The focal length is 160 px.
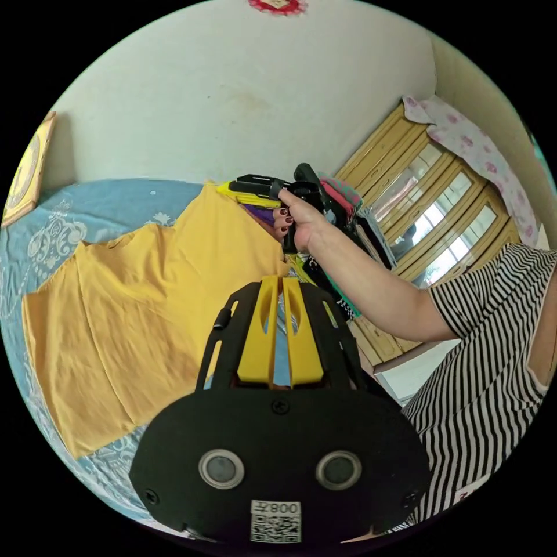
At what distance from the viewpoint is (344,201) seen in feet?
3.013
